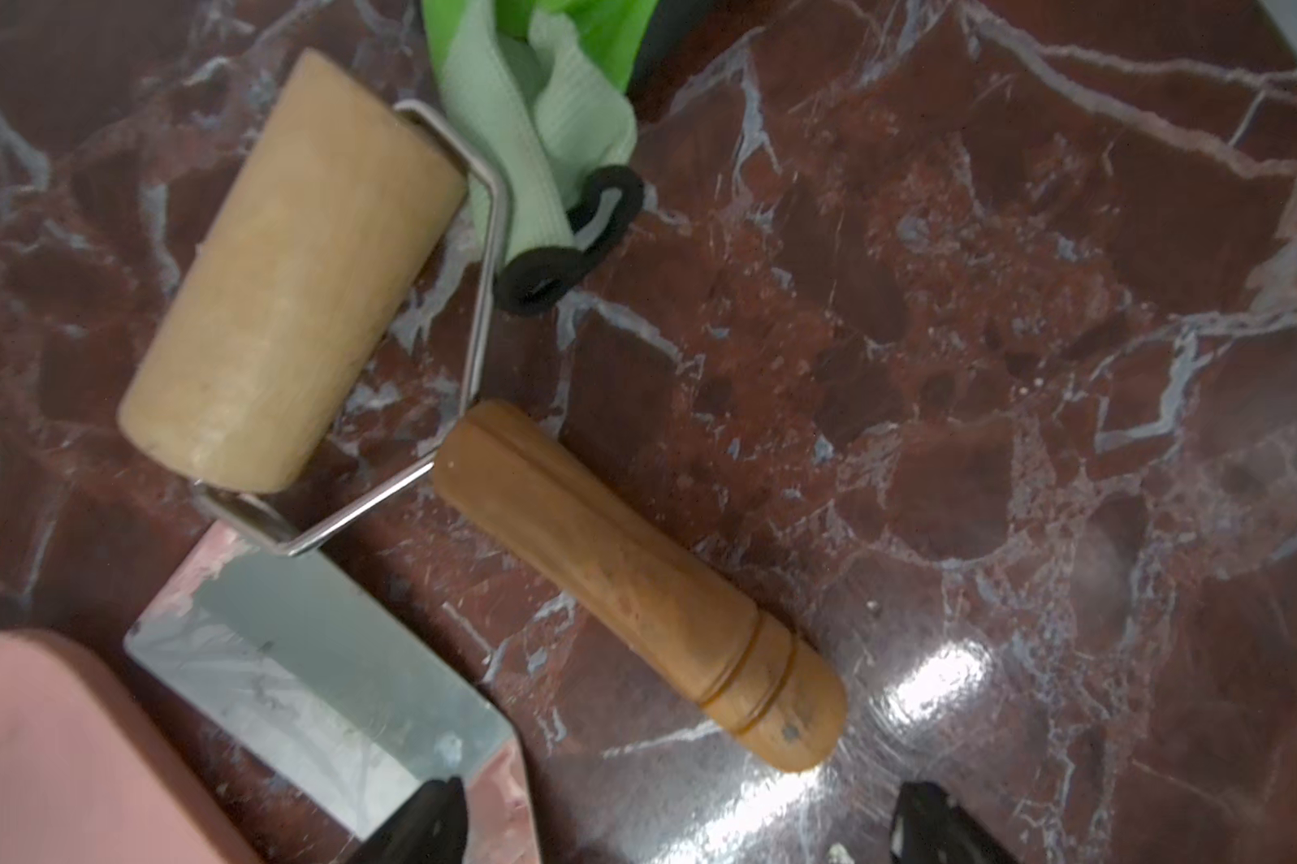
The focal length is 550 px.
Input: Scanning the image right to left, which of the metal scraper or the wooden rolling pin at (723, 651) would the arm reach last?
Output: the metal scraper
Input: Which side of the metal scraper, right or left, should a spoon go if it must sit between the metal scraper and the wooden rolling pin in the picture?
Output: right
